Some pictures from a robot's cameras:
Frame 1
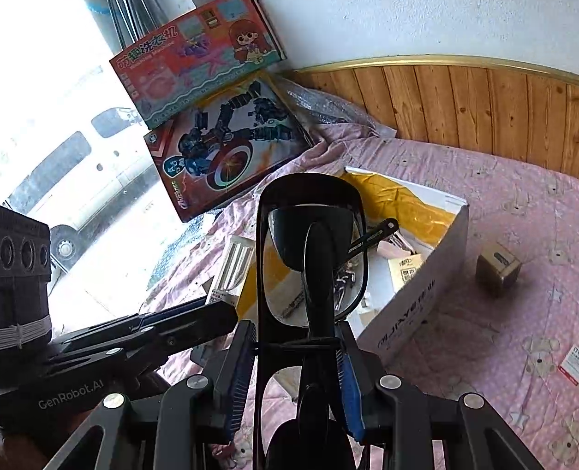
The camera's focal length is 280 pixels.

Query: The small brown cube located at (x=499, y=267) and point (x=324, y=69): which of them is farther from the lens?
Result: Point (x=324, y=69)
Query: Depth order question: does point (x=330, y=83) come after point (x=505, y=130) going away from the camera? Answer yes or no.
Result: Yes
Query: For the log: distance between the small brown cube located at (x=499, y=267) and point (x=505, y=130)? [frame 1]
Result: Roughly 38.8 cm
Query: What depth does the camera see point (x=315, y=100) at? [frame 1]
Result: Roughly 77.2 cm
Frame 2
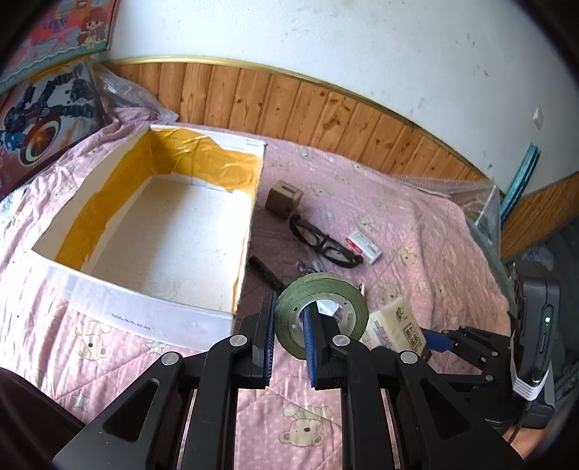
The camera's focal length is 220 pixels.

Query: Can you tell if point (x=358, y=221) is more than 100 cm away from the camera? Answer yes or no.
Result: No
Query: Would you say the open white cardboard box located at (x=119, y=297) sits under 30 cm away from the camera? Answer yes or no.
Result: Yes
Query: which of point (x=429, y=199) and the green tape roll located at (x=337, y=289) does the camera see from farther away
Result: Point (x=429, y=199)
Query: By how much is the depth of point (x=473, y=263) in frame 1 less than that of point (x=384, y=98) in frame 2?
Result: 17.3 cm
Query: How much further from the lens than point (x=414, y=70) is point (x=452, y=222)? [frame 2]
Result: Roughly 22.3 cm
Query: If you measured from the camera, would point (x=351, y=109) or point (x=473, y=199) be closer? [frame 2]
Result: Point (x=351, y=109)
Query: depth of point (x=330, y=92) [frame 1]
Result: Roughly 78.5 cm
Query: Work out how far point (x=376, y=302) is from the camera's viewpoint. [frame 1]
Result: Roughly 39.0 cm
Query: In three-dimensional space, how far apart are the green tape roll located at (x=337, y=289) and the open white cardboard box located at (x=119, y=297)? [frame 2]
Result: Roughly 16.3 cm
